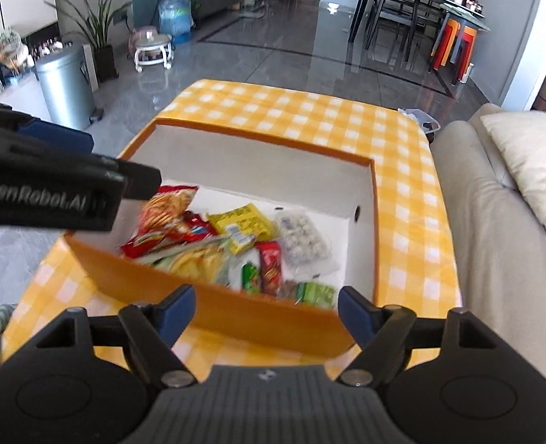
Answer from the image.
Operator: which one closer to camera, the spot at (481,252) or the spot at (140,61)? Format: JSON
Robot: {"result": "spot at (481,252)"}
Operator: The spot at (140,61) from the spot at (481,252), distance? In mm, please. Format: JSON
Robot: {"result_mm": 2029}
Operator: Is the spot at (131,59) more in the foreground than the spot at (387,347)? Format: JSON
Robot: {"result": false}
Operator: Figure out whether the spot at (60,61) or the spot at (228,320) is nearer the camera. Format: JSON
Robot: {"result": "spot at (228,320)"}
